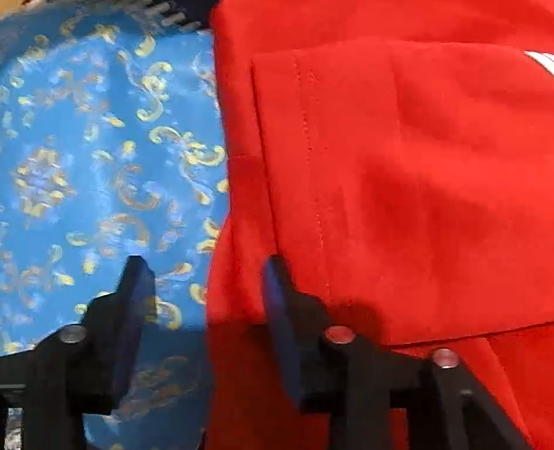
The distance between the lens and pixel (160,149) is 13.7 cm.
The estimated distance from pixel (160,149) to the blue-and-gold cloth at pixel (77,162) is 3.4 cm.
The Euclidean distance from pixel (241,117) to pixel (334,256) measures 5.9 cm.
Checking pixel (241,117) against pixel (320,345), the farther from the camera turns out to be pixel (241,117).
